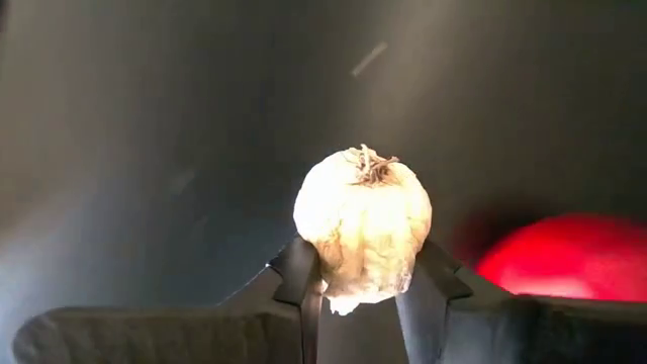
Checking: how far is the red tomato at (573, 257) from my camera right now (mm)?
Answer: In camera coordinates, the red tomato at (573, 257) has a depth of 124 millimetres.
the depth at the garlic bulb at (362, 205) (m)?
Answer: The garlic bulb at (362, 205) has a depth from the camera of 0.084 metres.
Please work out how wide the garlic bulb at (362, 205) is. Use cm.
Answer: Measured across, the garlic bulb at (362, 205) comes to 3.4 centimetres.
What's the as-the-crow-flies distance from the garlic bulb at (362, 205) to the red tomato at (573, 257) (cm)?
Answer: The Euclidean distance from the garlic bulb at (362, 205) to the red tomato at (573, 257) measures 9.7 centimetres.
